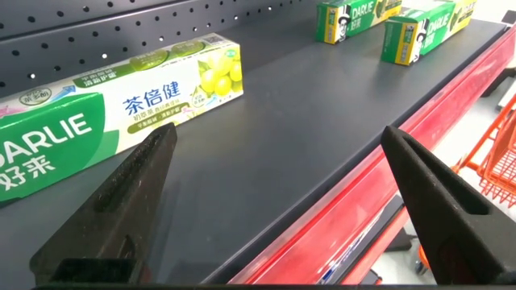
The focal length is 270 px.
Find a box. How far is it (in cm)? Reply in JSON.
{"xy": [74, 121], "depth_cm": 17.9}
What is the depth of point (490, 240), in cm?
6.9
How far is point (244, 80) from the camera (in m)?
0.289
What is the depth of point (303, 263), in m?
0.163
